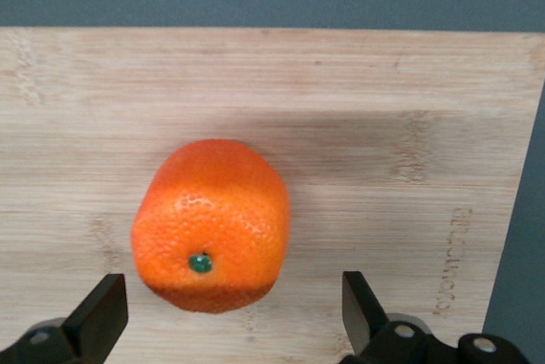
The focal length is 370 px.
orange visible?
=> Yes
